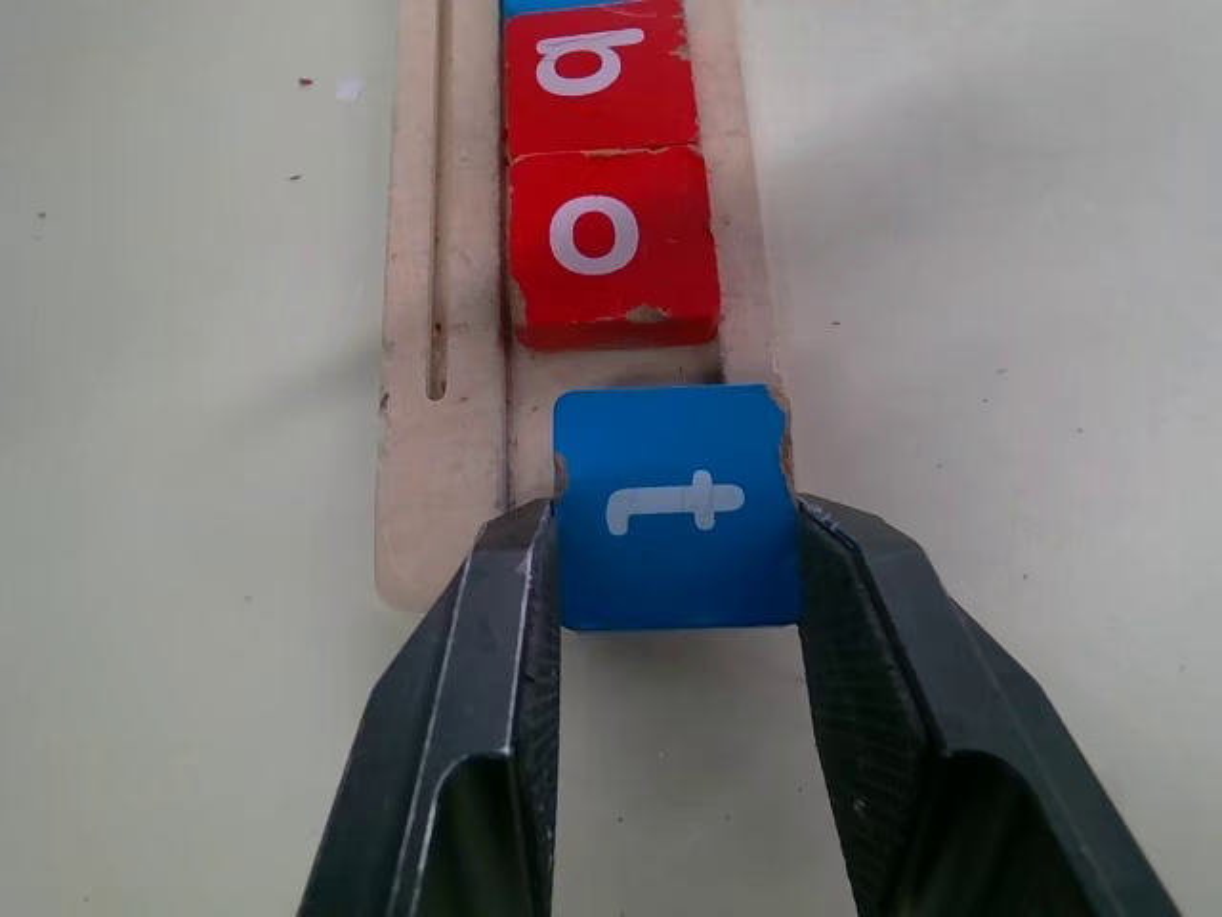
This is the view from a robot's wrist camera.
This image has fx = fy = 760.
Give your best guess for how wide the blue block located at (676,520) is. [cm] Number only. 2.9
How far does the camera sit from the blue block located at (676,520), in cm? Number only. 9.1
